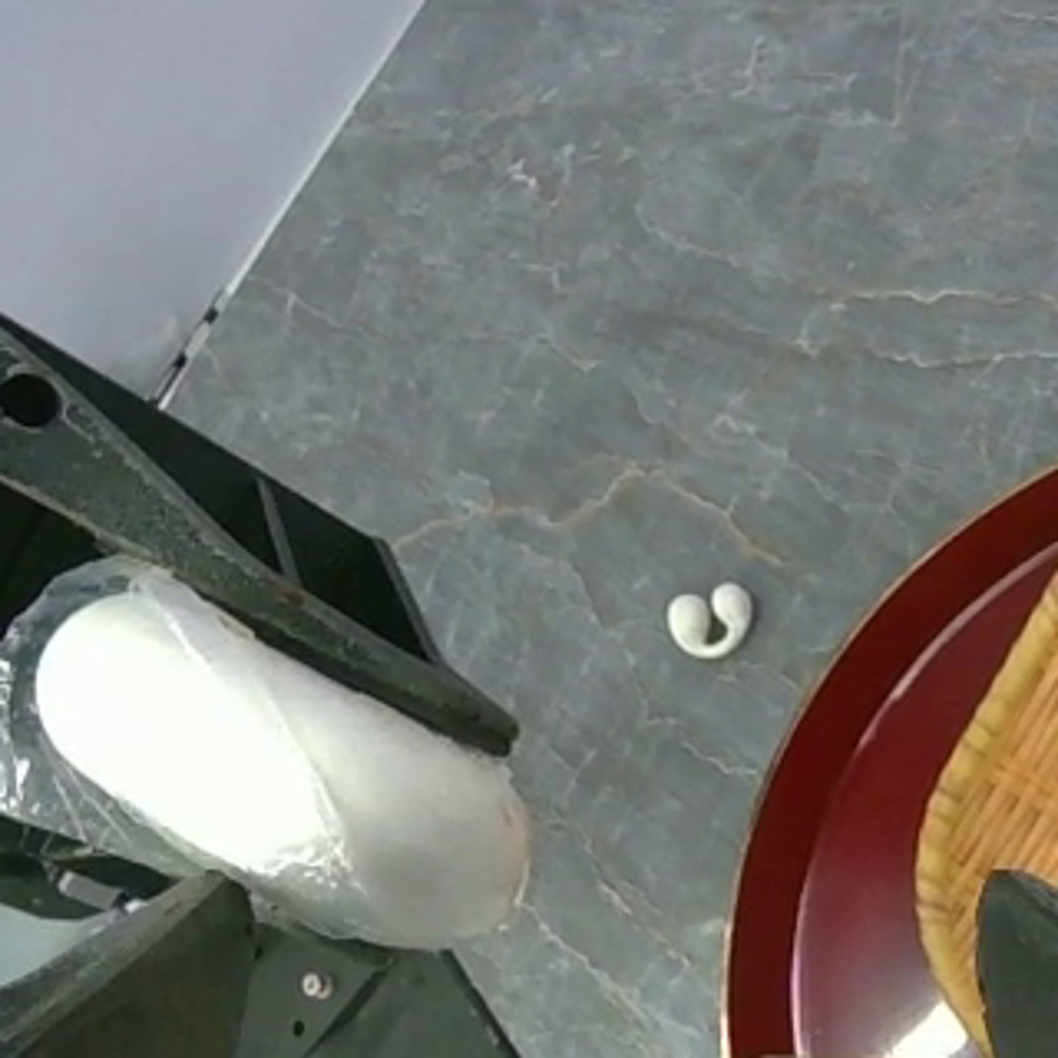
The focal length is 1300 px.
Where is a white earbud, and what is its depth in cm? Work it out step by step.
Pixel: (689, 619)
Endpoints: (674, 634), (753, 611)
Apparent size = √((753 - 674)² + (634 - 611)²) = 82 px
Actual size ≈ 2.7 cm
Distance = focal length × actual size / apparent size = 1300 × 2.7 / 82 = 42.8 cm
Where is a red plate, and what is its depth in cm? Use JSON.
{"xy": [828, 976], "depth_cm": 37.8}
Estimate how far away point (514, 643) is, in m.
0.48
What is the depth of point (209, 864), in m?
0.16
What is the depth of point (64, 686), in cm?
15.7
